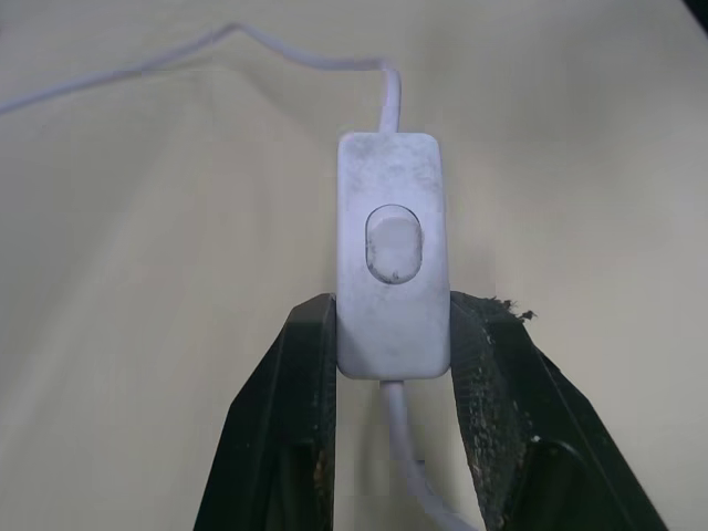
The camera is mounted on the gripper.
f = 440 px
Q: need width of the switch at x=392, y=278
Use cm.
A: About 2.3 centimeters
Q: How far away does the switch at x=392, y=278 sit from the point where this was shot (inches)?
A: About 3.7 inches
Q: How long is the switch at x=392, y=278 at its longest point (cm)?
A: About 5.6 centimeters
